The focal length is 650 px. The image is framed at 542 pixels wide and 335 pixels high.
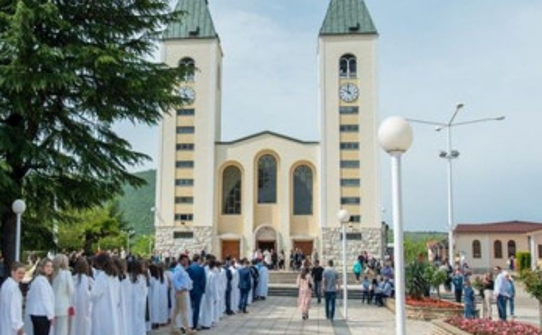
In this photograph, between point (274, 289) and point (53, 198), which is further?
point (274, 289)

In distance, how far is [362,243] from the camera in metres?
52.3

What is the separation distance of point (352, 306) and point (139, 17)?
15.2 meters

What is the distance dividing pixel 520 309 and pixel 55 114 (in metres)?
20.1

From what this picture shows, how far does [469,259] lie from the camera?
220 feet

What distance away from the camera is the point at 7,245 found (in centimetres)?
1628

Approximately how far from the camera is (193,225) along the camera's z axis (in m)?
54.4

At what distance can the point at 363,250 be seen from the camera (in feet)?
171

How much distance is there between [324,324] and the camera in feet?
60.7

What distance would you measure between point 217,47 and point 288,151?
1166cm

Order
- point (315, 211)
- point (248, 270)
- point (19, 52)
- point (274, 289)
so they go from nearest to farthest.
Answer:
point (19, 52), point (248, 270), point (274, 289), point (315, 211)

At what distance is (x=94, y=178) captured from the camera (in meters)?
16.8

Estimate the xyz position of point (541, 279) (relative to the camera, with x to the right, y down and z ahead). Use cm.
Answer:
(514, 214, 1284)

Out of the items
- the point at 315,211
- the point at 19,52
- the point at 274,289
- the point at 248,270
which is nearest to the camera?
the point at 19,52

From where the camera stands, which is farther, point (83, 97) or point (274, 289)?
point (274, 289)

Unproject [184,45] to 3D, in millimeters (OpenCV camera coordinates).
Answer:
(-7859, -11009, 58176)

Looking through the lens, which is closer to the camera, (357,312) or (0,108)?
(0,108)

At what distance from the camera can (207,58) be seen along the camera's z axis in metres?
57.6

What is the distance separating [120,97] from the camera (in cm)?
1673

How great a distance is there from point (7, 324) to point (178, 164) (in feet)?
156

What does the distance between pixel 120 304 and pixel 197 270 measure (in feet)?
13.8

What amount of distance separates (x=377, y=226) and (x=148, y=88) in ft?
129

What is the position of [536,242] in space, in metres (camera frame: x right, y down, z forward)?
(25.63, 7.24, 65.07)
